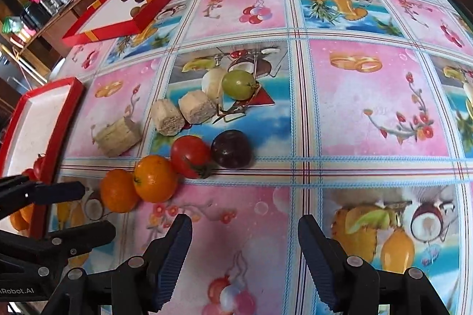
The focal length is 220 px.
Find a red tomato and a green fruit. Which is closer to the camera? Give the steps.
Red tomato: pixel (188, 152), depth ≈ 14.6 cm
Green fruit: pixel (239, 84), depth ≈ 16.7 cm
Depths: 14.6 < 16.7
Closer: red tomato
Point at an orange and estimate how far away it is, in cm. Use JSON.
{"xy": [154, 175], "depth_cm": 14.3}
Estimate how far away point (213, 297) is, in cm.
13.2
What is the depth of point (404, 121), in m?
0.15
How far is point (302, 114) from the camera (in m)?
0.17
